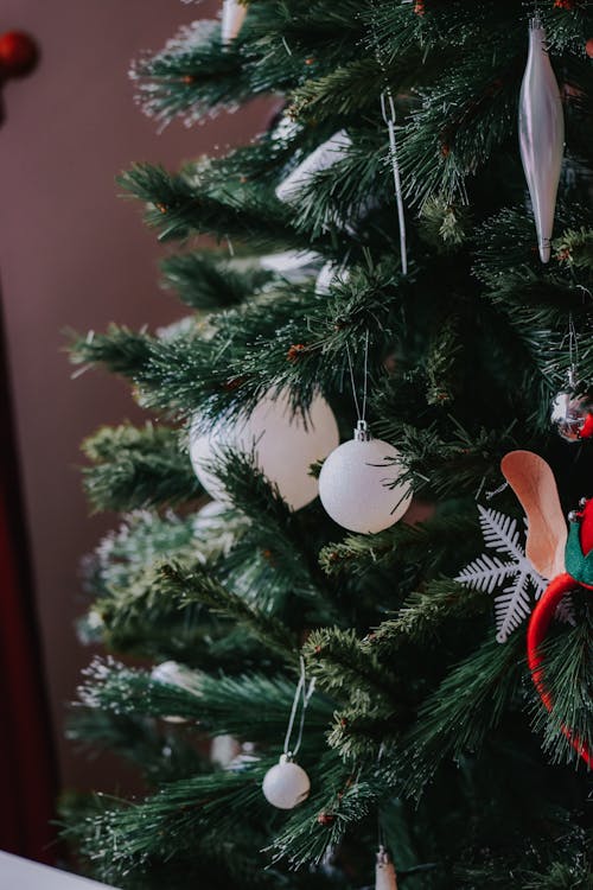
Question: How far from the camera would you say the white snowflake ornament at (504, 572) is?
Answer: 864 millimeters

